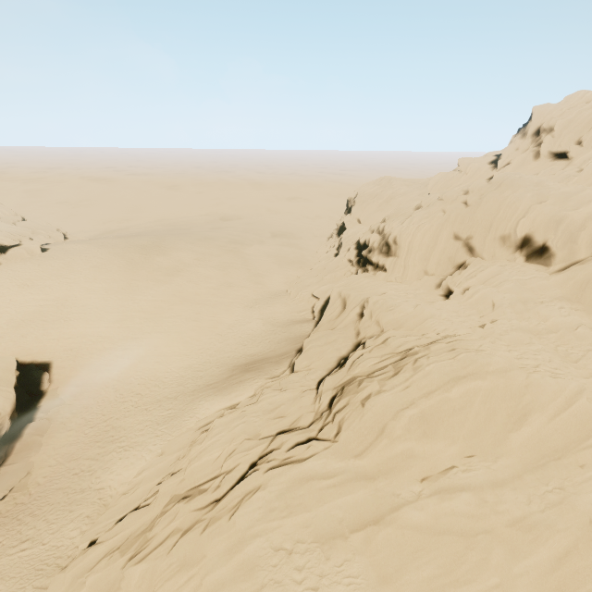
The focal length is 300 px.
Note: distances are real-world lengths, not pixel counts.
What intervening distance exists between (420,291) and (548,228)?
10.0 m

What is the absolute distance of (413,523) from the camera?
36.4ft

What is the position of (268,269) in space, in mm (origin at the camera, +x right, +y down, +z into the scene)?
(-4736, -4576, 51375)

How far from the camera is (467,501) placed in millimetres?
11305

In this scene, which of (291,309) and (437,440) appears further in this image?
(291,309)

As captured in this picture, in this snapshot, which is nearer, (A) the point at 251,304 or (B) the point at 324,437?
(B) the point at 324,437

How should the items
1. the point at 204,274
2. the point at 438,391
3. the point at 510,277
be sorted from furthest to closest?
1. the point at 204,274
2. the point at 510,277
3. the point at 438,391

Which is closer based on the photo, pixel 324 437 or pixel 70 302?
pixel 324 437

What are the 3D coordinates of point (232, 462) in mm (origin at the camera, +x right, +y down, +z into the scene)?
(-3256, 8532, 15211)

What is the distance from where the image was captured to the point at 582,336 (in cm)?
1812

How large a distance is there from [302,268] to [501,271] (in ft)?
116

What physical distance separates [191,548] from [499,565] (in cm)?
1152

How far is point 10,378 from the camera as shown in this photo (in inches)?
896

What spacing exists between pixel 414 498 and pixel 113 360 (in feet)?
94.9

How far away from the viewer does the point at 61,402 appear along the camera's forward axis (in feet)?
83.3

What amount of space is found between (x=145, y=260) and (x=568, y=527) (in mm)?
47790

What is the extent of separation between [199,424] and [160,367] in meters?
9.31

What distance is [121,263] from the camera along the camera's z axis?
136 feet

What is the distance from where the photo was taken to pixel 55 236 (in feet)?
186

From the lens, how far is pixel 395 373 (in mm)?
14117

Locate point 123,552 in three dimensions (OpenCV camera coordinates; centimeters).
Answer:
(-818, 1217, 1403)

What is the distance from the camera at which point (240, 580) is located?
10125mm

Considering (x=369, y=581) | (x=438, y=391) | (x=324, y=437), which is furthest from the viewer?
(x=324, y=437)
